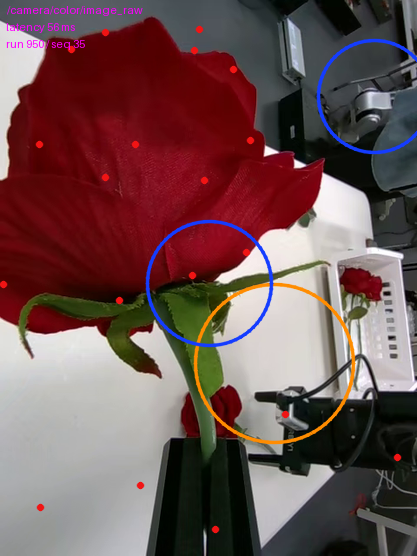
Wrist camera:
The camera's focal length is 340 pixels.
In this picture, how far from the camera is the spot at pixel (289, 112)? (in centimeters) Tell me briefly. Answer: Estimated at 222 centimeters.
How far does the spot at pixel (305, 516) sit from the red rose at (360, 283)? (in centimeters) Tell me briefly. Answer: Looks like 177 centimeters.
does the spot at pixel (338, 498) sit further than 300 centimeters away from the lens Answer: Nope.
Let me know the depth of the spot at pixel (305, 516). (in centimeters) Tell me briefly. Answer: Approximately 194 centimeters.
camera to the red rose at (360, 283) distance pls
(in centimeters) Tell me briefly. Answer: Depth: 83 centimeters.
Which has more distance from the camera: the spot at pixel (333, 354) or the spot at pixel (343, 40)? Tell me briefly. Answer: Farther: the spot at pixel (343, 40)
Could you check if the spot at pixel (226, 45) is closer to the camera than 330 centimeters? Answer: Yep.
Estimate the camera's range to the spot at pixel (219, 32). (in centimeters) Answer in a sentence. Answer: The spot at pixel (219, 32) sits about 192 centimeters away.
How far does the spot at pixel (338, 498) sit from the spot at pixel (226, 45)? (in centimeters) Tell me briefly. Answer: Estimated: 292 centimeters.
